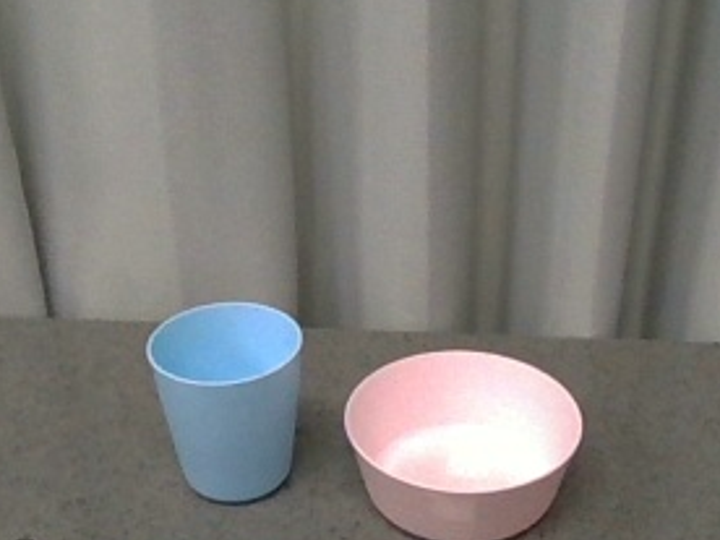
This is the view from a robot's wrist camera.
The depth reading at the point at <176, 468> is 56 centimeters.
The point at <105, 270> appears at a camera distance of 70 centimeters.
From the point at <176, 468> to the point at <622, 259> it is 31 centimeters.
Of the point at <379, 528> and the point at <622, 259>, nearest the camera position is the point at <379, 528>.
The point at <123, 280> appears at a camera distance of 70 centimeters.
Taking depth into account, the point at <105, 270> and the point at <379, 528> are 29 centimeters apart.
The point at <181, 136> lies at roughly 63 centimeters from the camera.
